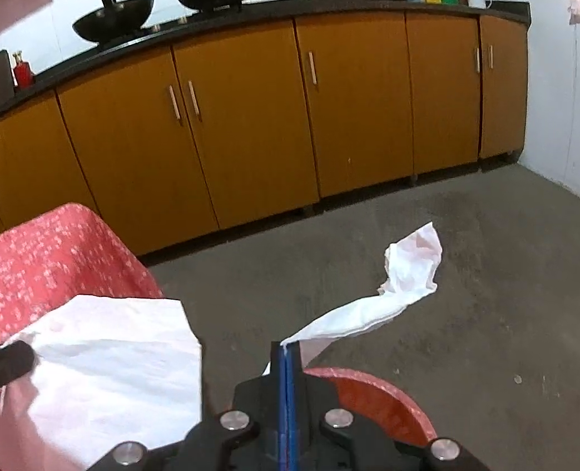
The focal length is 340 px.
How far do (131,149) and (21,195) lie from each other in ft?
1.39

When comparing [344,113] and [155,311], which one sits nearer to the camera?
[155,311]

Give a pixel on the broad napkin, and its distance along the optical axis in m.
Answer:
(119, 378), 0.149 m

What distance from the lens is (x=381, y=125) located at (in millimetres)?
1170

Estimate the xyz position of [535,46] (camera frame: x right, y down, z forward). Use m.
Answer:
(1.137, -0.920, 1.104)

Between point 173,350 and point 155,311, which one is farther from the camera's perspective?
point 155,311

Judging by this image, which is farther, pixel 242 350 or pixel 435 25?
pixel 435 25

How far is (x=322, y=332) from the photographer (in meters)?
0.12

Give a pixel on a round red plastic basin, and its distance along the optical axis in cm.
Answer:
(397, 406), 36.9 cm

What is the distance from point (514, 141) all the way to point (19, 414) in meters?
1.87

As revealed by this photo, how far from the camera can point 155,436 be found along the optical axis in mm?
133

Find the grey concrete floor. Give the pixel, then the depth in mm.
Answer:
(536,323), 700 mm

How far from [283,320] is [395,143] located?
2.592ft

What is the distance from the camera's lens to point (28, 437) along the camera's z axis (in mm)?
110

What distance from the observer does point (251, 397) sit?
0.09 m

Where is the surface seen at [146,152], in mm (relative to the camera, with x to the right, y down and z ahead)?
(-442, -267, 976)

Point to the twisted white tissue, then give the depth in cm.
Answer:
[375,303], 12.6 cm

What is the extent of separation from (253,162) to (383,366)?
743 mm

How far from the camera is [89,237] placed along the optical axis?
438 mm

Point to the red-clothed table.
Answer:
(8,267)

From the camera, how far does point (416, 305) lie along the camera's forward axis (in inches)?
33.24

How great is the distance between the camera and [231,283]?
3.411 feet
